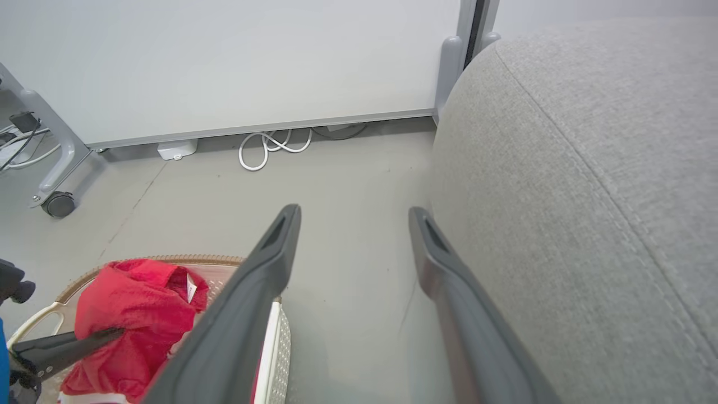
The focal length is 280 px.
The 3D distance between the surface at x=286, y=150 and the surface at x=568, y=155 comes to 0.663 m.
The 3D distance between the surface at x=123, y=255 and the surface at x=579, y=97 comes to 0.757 m.
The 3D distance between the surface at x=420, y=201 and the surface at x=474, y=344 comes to 0.538 m.
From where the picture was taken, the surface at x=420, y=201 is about 0.583 m away.
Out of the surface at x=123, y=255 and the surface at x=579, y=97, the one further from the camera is the surface at x=123, y=255.
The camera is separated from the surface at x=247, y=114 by 0.660 m.
